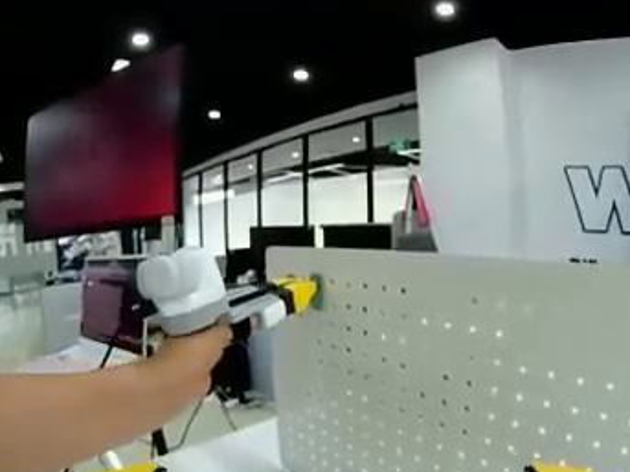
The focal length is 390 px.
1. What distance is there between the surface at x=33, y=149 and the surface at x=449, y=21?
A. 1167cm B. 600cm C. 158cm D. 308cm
D
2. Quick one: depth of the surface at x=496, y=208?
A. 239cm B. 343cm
A
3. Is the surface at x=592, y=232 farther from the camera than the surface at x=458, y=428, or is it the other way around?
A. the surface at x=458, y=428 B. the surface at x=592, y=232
B
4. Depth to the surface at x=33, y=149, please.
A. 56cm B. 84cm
B
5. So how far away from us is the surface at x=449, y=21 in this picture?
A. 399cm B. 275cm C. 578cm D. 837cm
B
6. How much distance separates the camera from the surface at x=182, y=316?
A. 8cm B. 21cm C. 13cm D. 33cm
D
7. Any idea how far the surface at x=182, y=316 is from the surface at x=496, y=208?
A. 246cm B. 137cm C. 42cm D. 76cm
A
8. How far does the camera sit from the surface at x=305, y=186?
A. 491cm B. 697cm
A
